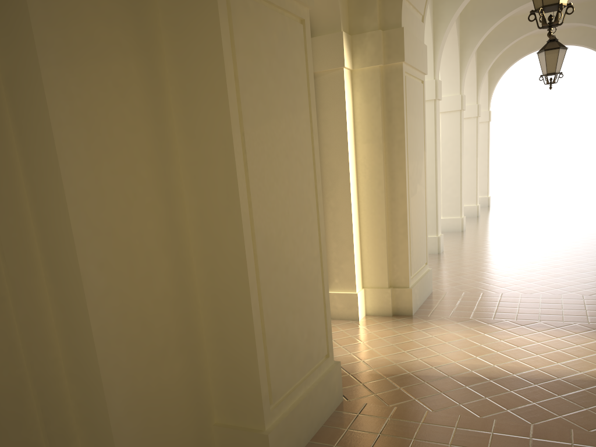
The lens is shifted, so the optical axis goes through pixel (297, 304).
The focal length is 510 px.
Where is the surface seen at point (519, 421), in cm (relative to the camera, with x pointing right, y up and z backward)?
(194, -102, -447)

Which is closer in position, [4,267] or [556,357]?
[4,267]

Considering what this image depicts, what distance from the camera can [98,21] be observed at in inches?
112

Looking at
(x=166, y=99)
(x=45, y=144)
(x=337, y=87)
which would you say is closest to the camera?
(x=45, y=144)

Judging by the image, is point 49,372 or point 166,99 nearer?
point 49,372

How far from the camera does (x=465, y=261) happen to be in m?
11.4

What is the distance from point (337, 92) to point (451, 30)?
9.18 m

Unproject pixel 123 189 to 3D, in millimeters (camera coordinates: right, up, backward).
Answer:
(-1049, 694, -3066)

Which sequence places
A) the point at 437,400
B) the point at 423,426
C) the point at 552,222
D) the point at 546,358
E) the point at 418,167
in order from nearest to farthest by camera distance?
the point at 423,426, the point at 437,400, the point at 546,358, the point at 418,167, the point at 552,222

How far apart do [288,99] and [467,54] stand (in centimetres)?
1289

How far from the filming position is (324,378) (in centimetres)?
470

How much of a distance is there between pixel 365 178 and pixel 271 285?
4.18 metres

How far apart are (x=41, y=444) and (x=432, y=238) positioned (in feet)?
35.8

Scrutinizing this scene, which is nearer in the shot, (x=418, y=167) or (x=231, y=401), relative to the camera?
(x=231, y=401)

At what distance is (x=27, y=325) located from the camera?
286cm

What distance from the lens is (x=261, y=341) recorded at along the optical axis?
3.73 m

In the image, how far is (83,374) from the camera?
3026 millimetres

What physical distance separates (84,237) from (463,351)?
472 centimetres

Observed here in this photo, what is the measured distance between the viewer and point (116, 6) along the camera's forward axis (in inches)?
117

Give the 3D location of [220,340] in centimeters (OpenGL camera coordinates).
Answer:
(-58, -27, -379)

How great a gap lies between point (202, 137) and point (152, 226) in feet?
2.25

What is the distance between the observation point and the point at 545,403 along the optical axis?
4.74m

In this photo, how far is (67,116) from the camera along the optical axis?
106 inches
